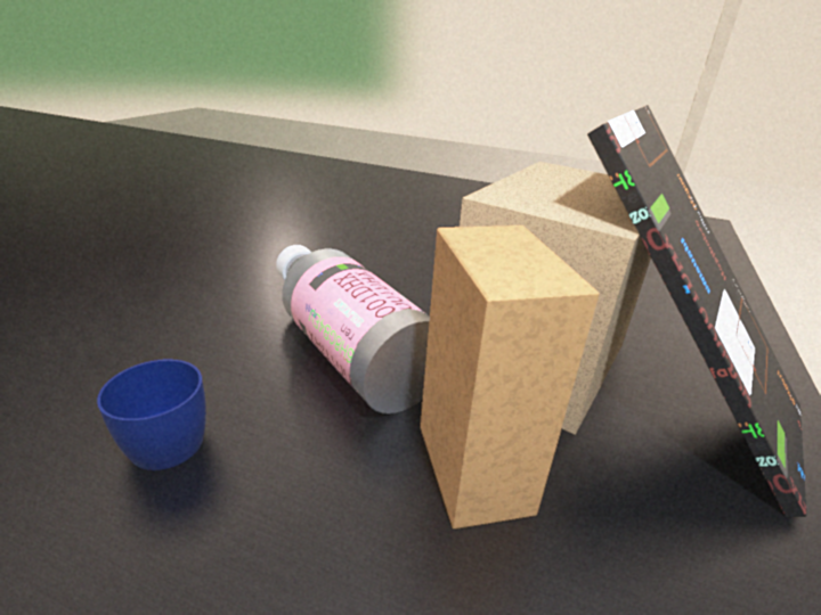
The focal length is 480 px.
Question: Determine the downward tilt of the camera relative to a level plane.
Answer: about 30°

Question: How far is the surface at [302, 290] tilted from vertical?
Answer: about 33°

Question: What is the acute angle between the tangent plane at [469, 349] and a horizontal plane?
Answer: about 90°

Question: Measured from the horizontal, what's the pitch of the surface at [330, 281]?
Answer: about 26°

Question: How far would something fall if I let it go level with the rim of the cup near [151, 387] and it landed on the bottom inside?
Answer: about 3 centimeters

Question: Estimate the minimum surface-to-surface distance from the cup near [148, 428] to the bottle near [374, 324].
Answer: about 7 centimeters

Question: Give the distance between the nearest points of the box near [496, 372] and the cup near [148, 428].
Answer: about 11 centimeters

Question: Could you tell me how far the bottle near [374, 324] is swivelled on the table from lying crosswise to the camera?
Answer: about 55°

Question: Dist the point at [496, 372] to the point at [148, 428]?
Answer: about 16 centimeters

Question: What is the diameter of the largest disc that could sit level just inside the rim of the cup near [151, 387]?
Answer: about 4 centimeters

